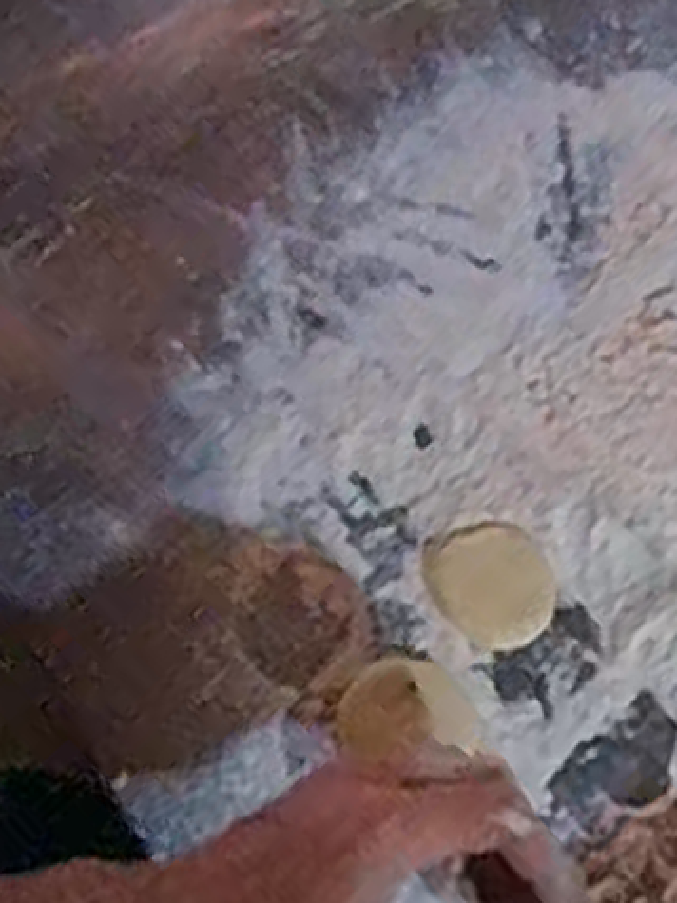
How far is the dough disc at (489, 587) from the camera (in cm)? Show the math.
Edge pixels: (424, 587), (558, 587)
True span ~ 5.2 cm
Span in the image = 558 - 424 = 134 px
Focal length ~ 1290 px
Distance from the camera = focal length * true span / span in the image = 1290 * 5.2 / 134 = 50.1 cm
